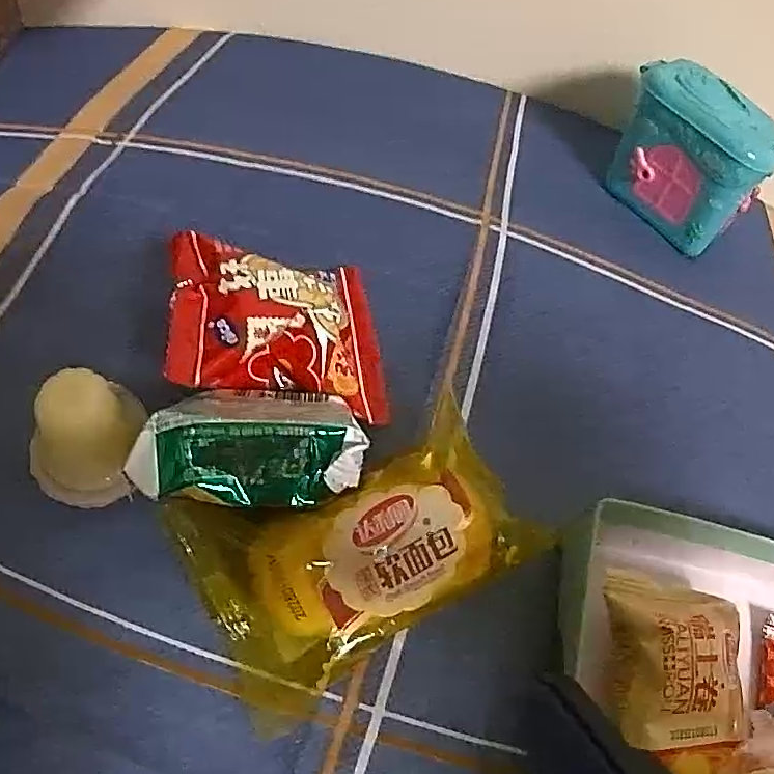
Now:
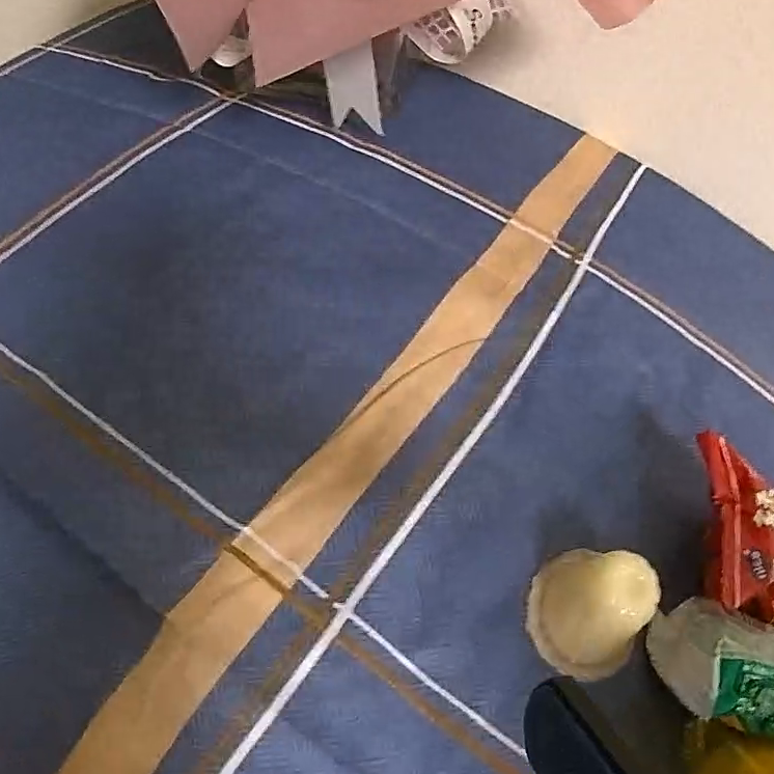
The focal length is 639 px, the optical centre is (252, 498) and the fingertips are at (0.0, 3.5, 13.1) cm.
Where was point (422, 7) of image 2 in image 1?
out of view
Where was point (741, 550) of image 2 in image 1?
[205, 324]
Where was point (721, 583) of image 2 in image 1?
[175, 363]
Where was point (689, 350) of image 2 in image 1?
[234, 174]
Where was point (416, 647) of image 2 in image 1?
out of view
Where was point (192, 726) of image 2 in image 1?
out of view
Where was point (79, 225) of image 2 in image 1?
out of view
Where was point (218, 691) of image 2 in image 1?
out of view
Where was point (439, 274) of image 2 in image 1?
out of view
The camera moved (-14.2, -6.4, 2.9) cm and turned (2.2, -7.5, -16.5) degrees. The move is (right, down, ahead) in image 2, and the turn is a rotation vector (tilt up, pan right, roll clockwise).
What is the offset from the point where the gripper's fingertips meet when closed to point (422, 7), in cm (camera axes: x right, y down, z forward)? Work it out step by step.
In image 1: out of view, so can't triangulate
Estimated depth ≈ 19.1 cm
Right of the camera ≈ 6.7 cm
Down from the camera ≈ -19.5 cm
Offset = (right, down, depth) - fingertips = (6.7, -19.5, 19.1) - (0.0, 3.5, 13.1) = (6.7, -23.0, 6.0) cm
Between the fingers? no
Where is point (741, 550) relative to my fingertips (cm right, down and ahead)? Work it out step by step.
In image 1: (205, 324)
Lens distortion: too large to triangulate
Estimated depth ≈ 16.9 cm
Right of the camera ≈ 16.5 cm
Down from the camera ≈ 1.7 cm
Offset = (right, down, depth) - fingertips = (16.5, 1.7, 16.9) - (0.0, 3.5, 13.1) = (16.5, -1.8, 3.8) cm
Between the fingers? no
